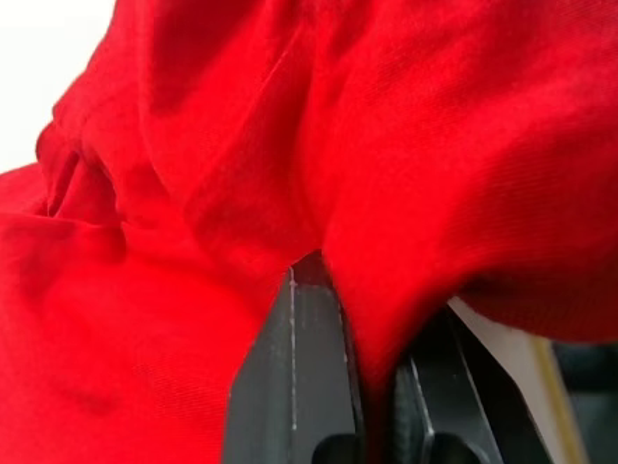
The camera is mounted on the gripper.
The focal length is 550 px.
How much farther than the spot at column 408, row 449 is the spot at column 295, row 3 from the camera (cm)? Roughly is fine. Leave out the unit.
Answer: 5
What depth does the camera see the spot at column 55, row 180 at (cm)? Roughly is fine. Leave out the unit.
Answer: 19
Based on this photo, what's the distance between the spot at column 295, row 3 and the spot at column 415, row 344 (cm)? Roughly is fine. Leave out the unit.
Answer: 8
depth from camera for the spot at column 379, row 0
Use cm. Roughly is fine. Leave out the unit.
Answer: 9
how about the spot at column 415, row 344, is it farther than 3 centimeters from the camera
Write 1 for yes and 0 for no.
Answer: 1
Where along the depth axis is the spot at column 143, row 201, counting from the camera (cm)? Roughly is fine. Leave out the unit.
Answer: 15
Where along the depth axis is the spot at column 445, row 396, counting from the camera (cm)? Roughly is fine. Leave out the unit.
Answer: 6
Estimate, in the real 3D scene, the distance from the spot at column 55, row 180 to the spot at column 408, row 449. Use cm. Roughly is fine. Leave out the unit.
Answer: 17
